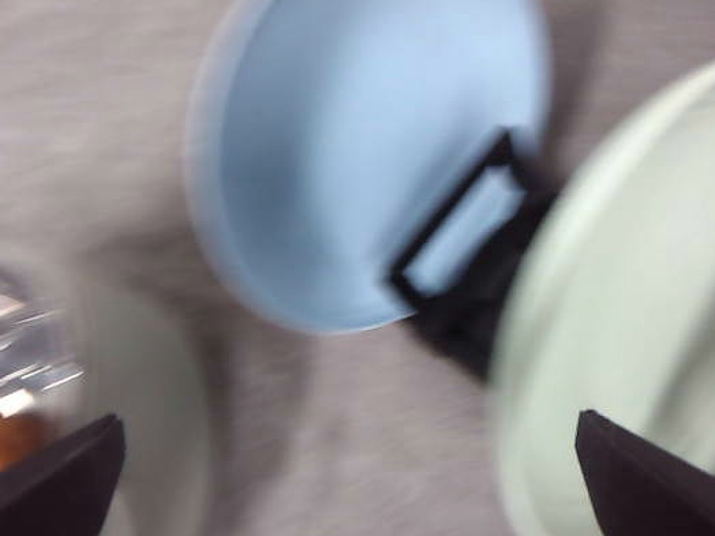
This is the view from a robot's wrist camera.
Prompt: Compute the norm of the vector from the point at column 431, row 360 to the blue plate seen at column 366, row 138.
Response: ~13.5 cm

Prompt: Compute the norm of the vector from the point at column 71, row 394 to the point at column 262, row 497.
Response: ~14.3 cm

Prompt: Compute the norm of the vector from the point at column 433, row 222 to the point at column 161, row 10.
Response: ~40.2 cm

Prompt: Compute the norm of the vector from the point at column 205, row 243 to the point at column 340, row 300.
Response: ~15.9 cm

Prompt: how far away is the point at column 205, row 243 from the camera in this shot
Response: The point at column 205, row 243 sits about 45.0 cm away.

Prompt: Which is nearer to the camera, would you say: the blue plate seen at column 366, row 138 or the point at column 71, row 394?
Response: That's the point at column 71, row 394.

